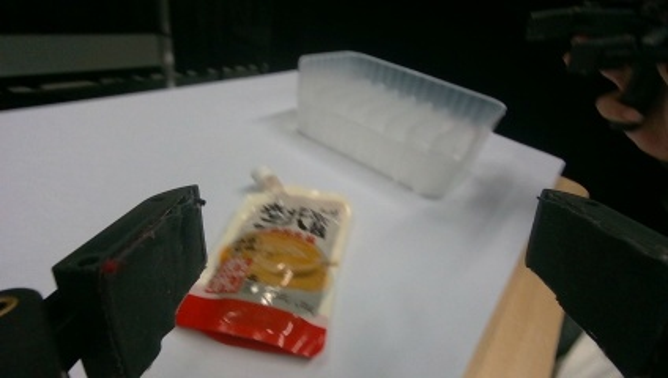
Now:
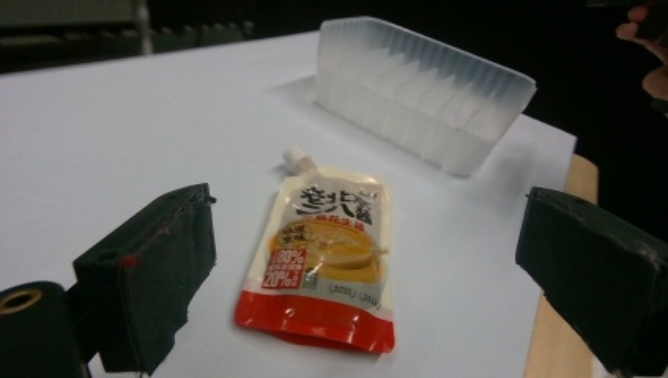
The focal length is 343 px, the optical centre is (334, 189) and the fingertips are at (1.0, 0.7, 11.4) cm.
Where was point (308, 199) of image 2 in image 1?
[268, 214]
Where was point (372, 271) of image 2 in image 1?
[315, 281]
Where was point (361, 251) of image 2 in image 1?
[307, 261]
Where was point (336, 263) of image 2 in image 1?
[278, 271]
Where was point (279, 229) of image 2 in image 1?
[233, 240]
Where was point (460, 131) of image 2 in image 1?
[432, 154]
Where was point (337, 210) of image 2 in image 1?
[293, 224]
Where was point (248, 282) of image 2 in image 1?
[193, 287]
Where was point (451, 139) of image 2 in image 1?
[421, 161]
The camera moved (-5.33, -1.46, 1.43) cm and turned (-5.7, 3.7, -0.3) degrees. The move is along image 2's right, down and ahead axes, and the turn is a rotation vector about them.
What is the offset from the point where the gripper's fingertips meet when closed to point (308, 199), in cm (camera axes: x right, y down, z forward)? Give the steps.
Match in image 1: (268, 214)
Lens distortion: small
With the camera's turn undone = (268, 214) rotated by (5.7, -3.7, 0.3) degrees = (245, 180)
Parallax in x = 245 − 308 = -63 px
Pixels from centre = 245 − 334 = -89 px
Depth = (focal length × move right − pixels from centre × move ahead) ÷ parallax = (343 × (-5.33) − (-89) × 1.43) ÷ (-63) = (-1828.19 − (-127.27)) ÷ (-63) = -1700.92 ÷ (-63) = 27.0 cm
Right of the camera = (x − centre x) × depth ÷ focal length = (308 − 334) × 27.0 ÷ 343 = -2.0 cm
Down from the camera = (y − centre y) × depth ÷ focal length = (199 − 189) × 27.0 ÷ 343 = 0.8 cm
Offset = (right, down, depth) − fingertips = (-2.0, 0.8, 27.0) − (1.0, 0.7, 11.4) = (-3.0, 0.1, 15.6) cm
Between the fingers? no
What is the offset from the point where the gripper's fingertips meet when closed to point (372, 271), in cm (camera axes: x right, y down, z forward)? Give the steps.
Match in image 1: (315, 281)
Lens distortion: small
With the camera's turn undone = (315, 281) rotated by (5.7, -3.7, 0.3) degrees = (293, 246)
Parallax in x = 293 − 372 = -79 px
Pixels from centre = 293 − 334 = -41 px
Depth = (focal length × move right − pixels from centre × move ahead) ÷ parallax = (343 × (-5.33) − (-41) × 1.43) ÷ (-79) = (-1828.19 − (-58.63)) ÷ (-79) = -1769.56 ÷ (-79) = 22.4 cm
Right of the camera = (x − centre x) × depth ÷ focal length = (372 − 334) × 22.4 ÷ 343 = 2.5 cm
Down from the camera = (y − centre y) × depth ÷ focal length = (271 − 189) × 22.4 ÷ 343 = 5.4 cm
Offset = (right, down, depth) − fingertips = (2.5, 5.4, 22.4) − (1.0, 0.7, 11.4) = (1.5, 4.7, 11.0) cm
Between the fingers? no
